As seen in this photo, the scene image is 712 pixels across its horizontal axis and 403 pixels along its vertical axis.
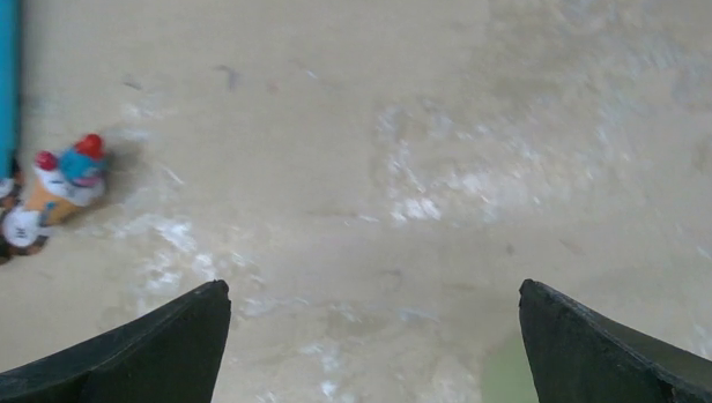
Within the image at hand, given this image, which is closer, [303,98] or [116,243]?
[303,98]

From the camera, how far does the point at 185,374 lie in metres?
0.12

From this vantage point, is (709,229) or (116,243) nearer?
(709,229)

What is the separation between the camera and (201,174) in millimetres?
338

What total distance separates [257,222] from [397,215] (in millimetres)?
91

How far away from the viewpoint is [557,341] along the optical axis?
11.7cm

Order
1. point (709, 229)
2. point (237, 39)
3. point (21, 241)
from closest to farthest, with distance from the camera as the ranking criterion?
point (709, 229)
point (237, 39)
point (21, 241)

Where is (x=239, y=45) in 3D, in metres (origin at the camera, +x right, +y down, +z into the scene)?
(-0.075, -0.101, 0.336)

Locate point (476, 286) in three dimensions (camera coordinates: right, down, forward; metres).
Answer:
(0.074, 0.052, 0.301)

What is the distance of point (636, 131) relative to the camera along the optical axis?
0.943 ft

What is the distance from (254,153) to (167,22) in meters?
0.11

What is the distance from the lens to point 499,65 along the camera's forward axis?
0.998ft

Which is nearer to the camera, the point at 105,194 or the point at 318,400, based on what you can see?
the point at 318,400

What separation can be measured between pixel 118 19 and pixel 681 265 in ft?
1.28

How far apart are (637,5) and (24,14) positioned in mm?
404

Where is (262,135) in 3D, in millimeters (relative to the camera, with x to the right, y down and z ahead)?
(-60, -42, 331)

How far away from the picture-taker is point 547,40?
0.982 feet

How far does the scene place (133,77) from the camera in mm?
350

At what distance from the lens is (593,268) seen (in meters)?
0.29

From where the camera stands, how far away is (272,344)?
32.5 centimetres

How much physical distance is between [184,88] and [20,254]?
16.9 centimetres

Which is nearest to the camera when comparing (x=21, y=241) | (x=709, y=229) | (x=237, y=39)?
(x=709, y=229)

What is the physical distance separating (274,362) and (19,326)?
7.56 inches
